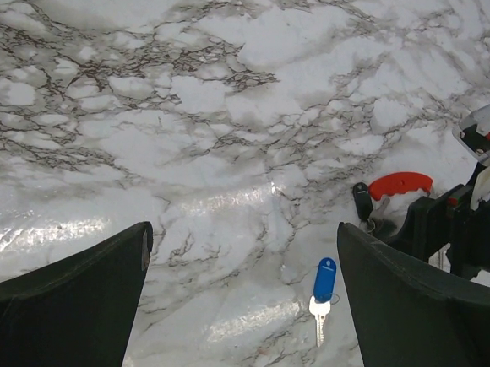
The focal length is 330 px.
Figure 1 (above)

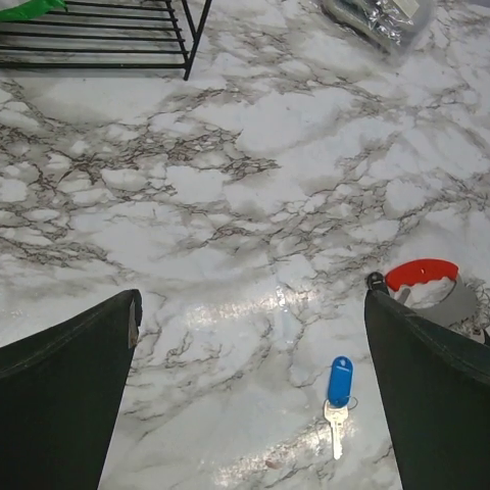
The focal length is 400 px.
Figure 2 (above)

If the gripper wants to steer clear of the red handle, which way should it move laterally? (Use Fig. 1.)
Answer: left
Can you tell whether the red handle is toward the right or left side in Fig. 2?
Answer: right
